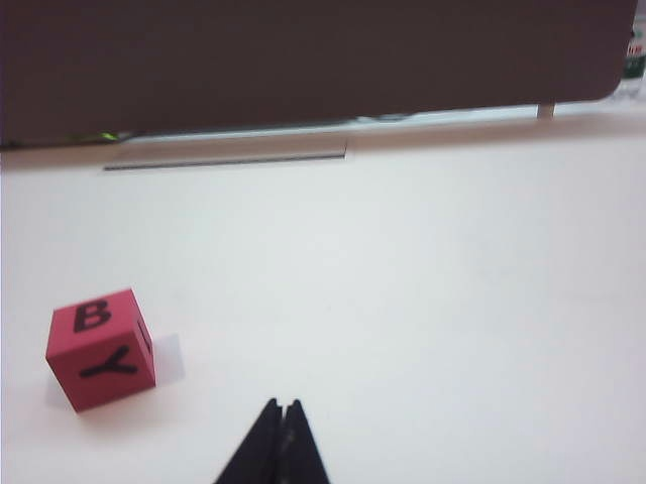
The camera depth at the spot at pixel (195, 165) is 67.3 centimetres.
Of the spot at pixel (437, 18) and the spot at pixel (152, 243), the more distant from the viewpoint is the spot at pixel (437, 18).
Seen from the camera, the spot at pixel (486, 277) lies further off than the spot at pixel (216, 448) by about 11.5 centimetres.
The distance from the camera to the spot at pixel (464, 159) is 60.1 centimetres.
The spot at pixel (80, 152) appears at a camera distance of 78.4 centimetres.
